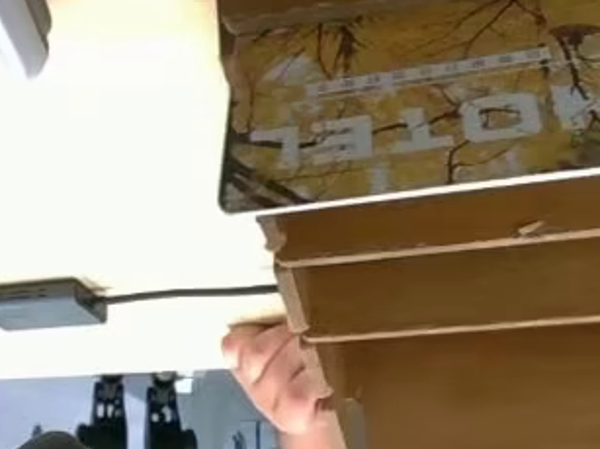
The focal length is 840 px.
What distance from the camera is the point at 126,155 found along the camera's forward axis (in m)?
0.339

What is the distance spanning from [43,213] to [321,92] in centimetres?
28.8

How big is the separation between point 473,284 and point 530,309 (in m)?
0.013

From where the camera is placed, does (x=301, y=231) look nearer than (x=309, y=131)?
No

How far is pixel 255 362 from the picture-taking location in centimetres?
54.1

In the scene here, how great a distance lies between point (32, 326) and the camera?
1.683ft

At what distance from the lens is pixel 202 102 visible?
0.307 metres

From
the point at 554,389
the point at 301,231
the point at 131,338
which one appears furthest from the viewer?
the point at 131,338

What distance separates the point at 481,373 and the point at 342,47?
130 mm

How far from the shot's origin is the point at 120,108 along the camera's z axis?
30.8 cm

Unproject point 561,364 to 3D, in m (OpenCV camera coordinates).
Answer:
(0.069, 0.038, 0.235)

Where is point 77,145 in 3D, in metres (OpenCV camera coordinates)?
(-0.089, -0.032, 0.331)

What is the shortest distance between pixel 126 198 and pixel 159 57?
110 millimetres

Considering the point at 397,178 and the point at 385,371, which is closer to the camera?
the point at 397,178

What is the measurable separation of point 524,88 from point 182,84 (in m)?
0.192

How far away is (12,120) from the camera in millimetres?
311

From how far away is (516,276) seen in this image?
193 millimetres

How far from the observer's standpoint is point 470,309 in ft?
0.630

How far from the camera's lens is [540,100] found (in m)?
0.118

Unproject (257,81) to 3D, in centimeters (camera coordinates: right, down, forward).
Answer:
(-0.7, -2.2, 13.4)

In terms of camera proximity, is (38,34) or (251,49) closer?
(251,49)

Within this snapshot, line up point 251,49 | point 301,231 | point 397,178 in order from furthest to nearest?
point 301,231 → point 251,49 → point 397,178

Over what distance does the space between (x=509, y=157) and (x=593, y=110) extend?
13mm
